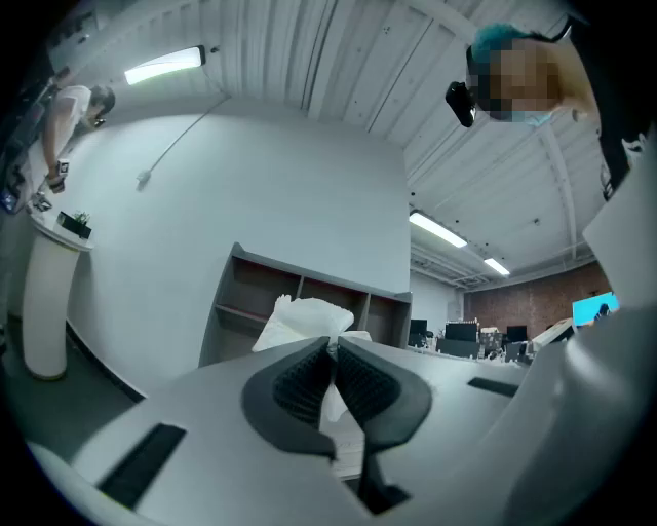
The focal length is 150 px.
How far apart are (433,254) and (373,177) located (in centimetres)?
283.7

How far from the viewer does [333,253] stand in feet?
2.69

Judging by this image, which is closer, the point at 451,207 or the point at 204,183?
the point at 204,183

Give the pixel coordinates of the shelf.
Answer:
(297,298)

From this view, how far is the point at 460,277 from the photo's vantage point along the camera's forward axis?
3644 mm

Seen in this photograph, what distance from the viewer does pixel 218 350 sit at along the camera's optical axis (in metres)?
0.54

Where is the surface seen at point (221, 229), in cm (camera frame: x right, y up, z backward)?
(-54.8, 17.2, -68.9)

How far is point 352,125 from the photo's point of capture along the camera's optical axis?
46.88 inches

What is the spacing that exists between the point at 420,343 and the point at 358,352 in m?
3.50

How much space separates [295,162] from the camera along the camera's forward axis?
2.985ft

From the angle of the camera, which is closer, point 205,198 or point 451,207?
point 205,198

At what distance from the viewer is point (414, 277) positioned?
3798 millimetres

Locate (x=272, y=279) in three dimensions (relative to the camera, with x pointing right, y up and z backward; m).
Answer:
(-0.264, -0.079, -0.700)

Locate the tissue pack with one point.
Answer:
[306,320]

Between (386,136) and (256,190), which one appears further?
(386,136)

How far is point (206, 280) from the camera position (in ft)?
2.02

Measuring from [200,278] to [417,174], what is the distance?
7.130 feet

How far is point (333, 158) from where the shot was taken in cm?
100.9

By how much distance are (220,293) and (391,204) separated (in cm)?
115.0
